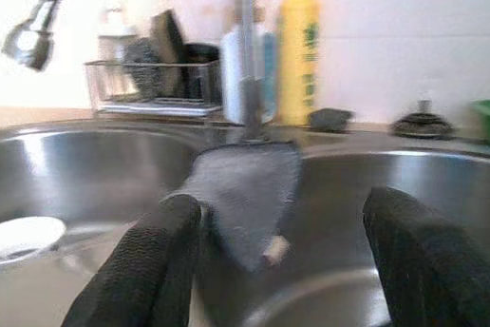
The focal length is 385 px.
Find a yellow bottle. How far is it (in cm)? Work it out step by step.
Pixel: (298, 45)
Opposite edges: (276, 41), (317, 46)
Size in pixels = sqrt((317 - 276)^2 + (46 - 41)^2) = 41 px
Real size ≈ 5.4 cm
Depth = focal length * real size / size in pixels = 385 * 5.4 / 41 = 50.7 cm
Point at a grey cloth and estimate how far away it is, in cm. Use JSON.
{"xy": [244, 187], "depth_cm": 36.6}
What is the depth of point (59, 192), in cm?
56.2
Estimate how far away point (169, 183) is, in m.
0.512
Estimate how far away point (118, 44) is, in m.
0.572
